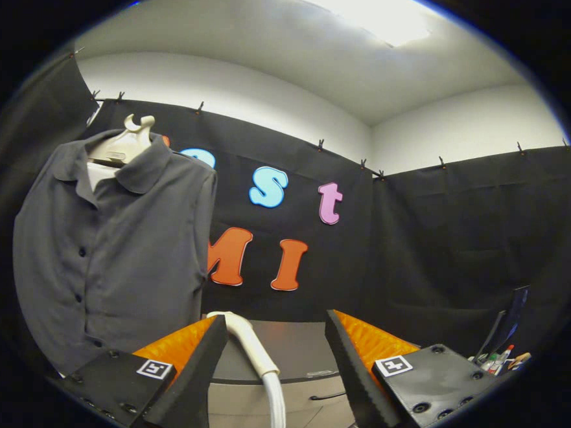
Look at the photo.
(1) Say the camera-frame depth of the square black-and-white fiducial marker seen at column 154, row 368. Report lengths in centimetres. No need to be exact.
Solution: approximately 5 cm
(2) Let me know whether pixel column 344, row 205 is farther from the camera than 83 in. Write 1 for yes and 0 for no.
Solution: 0
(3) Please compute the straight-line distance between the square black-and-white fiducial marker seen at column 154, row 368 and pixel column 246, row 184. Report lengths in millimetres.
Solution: approximately 1088 mm
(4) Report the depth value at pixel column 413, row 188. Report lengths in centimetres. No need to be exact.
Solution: approximately 125 cm
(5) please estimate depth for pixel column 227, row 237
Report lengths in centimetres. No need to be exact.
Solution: approximately 99 cm
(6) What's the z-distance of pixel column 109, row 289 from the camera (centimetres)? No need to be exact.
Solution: approximately 23 cm
